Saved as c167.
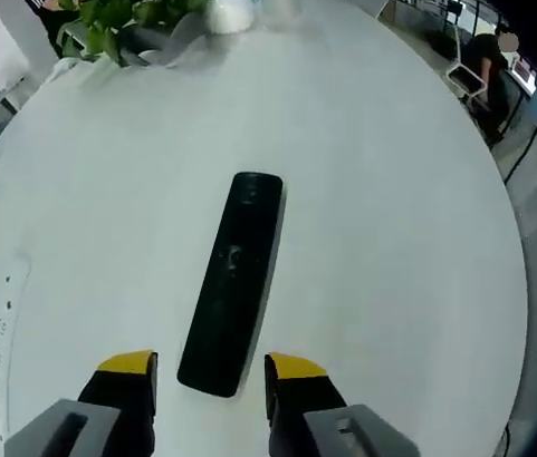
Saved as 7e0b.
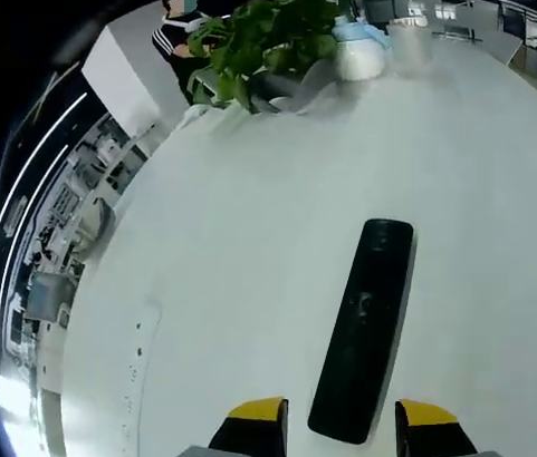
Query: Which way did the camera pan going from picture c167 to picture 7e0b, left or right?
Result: left
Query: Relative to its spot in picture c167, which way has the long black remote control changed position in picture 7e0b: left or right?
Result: right
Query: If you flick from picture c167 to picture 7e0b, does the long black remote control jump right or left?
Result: right
